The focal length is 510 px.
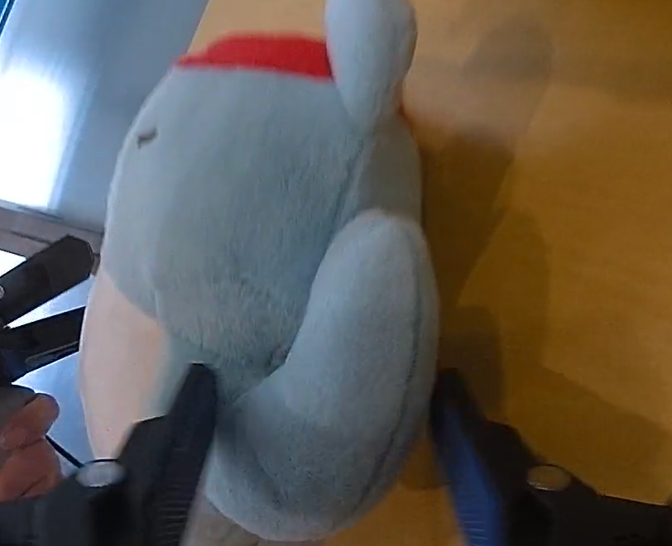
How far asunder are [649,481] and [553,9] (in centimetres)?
14.0

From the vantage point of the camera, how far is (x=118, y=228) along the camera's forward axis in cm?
14.6

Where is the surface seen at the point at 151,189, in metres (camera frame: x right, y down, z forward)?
(-0.052, -0.024, 0.138)

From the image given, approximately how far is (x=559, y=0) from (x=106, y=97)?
1238 mm

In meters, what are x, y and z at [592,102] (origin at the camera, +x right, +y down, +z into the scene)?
(0.073, -0.047, 0.126)

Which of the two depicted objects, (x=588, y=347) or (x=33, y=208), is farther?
(x=33, y=208)

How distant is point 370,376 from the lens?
10.1 cm

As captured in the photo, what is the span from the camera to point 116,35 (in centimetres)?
109.0

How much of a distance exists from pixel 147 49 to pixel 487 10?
1.229 meters

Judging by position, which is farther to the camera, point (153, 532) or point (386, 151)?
point (386, 151)

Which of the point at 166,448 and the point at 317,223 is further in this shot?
the point at 317,223

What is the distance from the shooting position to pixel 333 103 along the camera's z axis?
0.405 ft

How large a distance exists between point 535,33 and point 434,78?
46mm

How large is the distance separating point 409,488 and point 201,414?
79 millimetres

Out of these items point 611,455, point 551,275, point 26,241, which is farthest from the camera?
point 26,241

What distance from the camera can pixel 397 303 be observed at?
102 millimetres

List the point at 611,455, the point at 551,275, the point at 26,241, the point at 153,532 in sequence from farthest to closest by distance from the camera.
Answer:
the point at 26,241
the point at 551,275
the point at 611,455
the point at 153,532

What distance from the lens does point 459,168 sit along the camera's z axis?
16.3 centimetres

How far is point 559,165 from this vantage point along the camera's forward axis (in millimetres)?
132

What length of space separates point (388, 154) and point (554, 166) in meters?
0.051

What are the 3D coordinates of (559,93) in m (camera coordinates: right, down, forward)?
(0.067, -0.052, 0.135)

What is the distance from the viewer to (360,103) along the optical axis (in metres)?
0.115

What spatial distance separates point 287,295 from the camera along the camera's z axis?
129 mm
